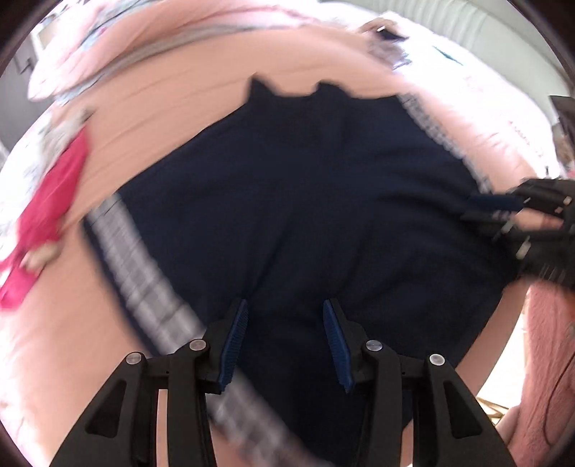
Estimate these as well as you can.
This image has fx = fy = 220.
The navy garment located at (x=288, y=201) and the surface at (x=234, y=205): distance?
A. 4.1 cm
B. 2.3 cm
A.
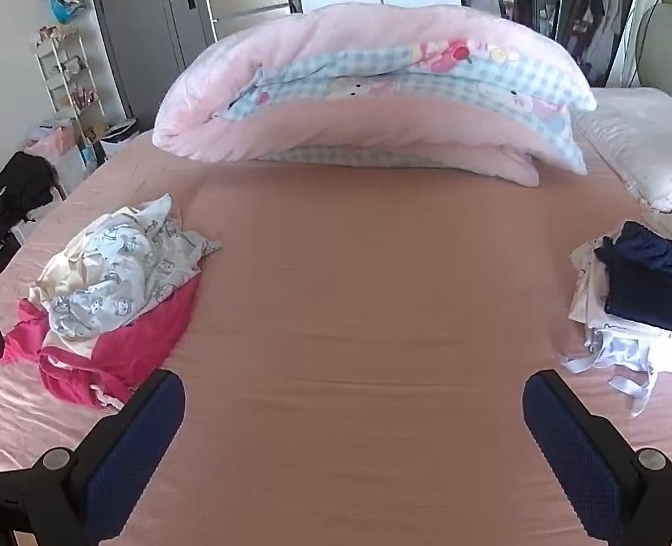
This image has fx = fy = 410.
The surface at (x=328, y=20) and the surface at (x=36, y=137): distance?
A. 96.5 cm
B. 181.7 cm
B.
